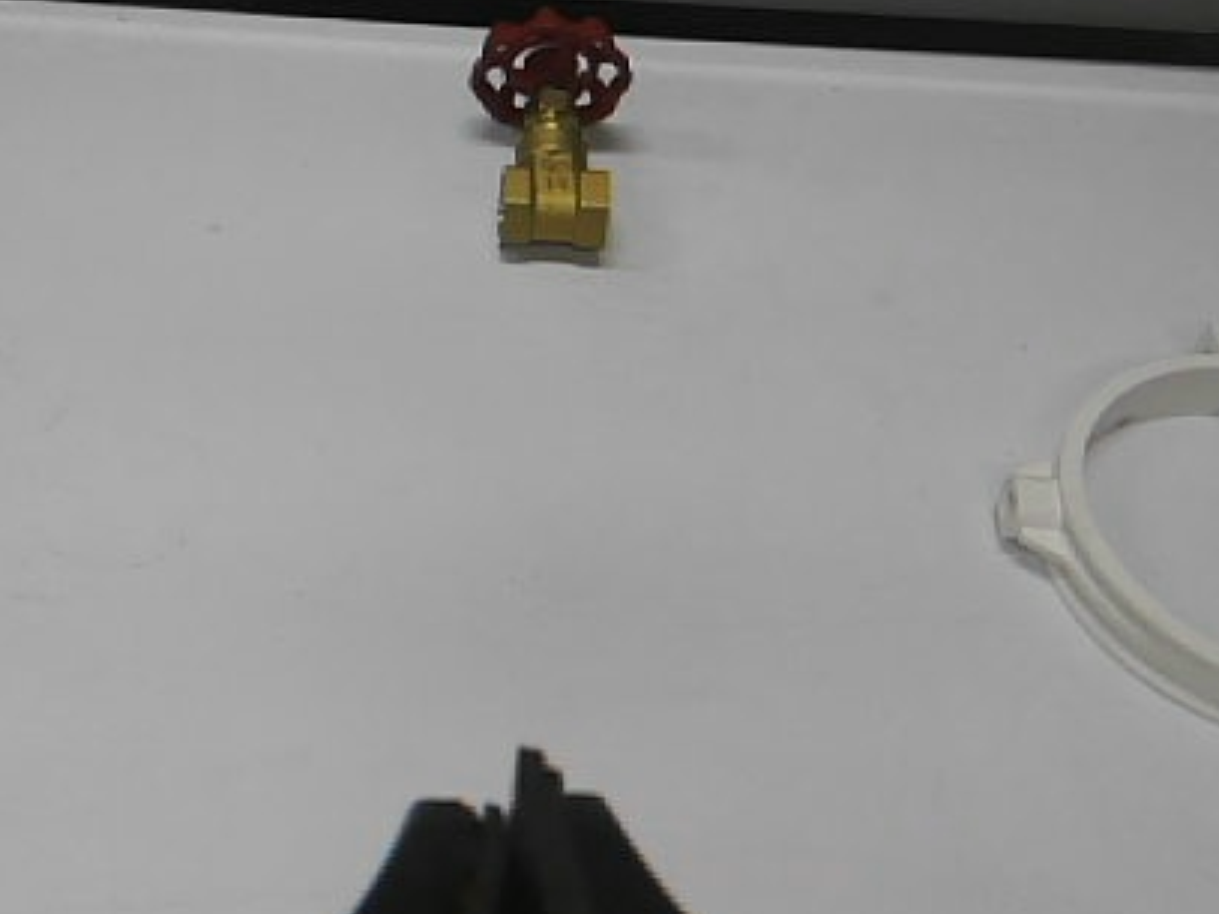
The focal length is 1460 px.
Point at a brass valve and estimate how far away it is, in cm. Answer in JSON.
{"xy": [549, 76], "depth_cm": 47.9}
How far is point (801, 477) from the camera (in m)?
0.419
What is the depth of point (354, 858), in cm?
34.0
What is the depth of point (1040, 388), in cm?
44.6
